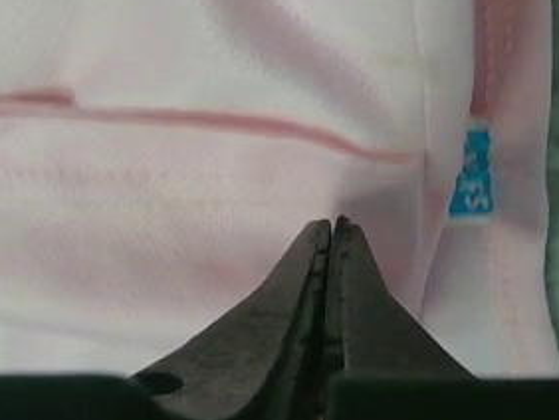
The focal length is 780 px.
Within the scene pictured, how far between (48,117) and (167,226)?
3.2 cm

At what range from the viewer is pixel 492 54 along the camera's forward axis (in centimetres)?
14.1

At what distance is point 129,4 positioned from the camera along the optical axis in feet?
0.446

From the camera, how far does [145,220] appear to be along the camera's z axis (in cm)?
16.2

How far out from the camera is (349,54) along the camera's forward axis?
0.421 ft

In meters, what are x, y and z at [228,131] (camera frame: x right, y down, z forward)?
(-0.009, -0.015, 0.149)

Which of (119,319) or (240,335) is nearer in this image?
(240,335)

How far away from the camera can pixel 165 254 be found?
16.3 centimetres

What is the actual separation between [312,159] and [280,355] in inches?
2.53

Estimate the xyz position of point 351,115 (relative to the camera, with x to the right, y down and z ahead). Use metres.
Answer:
(0.013, -0.017, 0.137)

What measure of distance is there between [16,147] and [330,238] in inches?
2.81

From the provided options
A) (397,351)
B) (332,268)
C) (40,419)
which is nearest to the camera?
(40,419)

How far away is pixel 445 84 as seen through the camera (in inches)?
5.01

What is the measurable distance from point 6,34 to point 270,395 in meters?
0.104

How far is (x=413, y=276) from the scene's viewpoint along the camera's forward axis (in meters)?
0.164

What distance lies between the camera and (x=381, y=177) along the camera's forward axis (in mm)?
143

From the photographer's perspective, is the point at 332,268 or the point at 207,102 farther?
the point at 207,102

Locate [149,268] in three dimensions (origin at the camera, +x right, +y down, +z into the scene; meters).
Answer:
(-0.026, 0.012, 0.165)

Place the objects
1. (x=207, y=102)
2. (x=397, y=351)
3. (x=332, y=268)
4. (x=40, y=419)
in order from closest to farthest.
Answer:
(x=40, y=419), (x=397, y=351), (x=332, y=268), (x=207, y=102)

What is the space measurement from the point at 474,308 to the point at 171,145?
75 millimetres

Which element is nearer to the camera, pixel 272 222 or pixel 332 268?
pixel 332 268

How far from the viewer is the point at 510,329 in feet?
0.567
